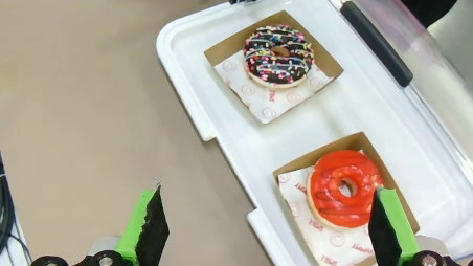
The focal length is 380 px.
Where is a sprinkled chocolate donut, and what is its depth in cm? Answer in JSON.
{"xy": [276, 52], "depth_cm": 49.4}
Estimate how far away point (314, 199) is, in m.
0.408
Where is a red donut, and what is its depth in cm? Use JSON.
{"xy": [341, 169], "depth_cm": 42.0}
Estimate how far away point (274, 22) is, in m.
0.527
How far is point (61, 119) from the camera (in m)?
0.449
